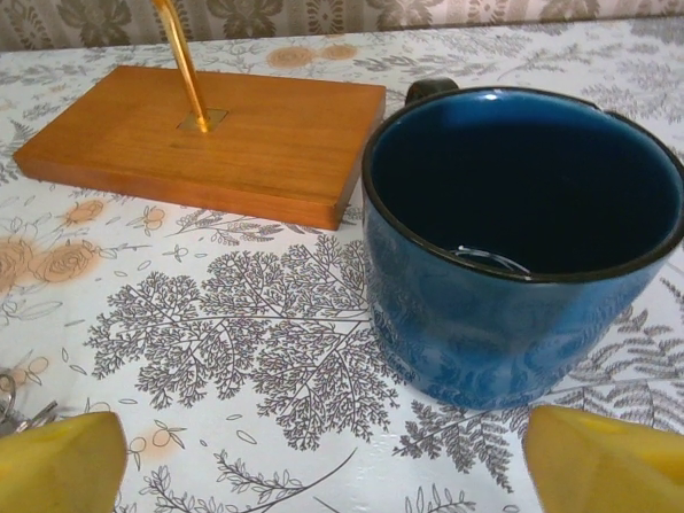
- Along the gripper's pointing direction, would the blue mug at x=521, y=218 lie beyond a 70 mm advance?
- yes
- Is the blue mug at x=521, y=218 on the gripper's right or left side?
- right
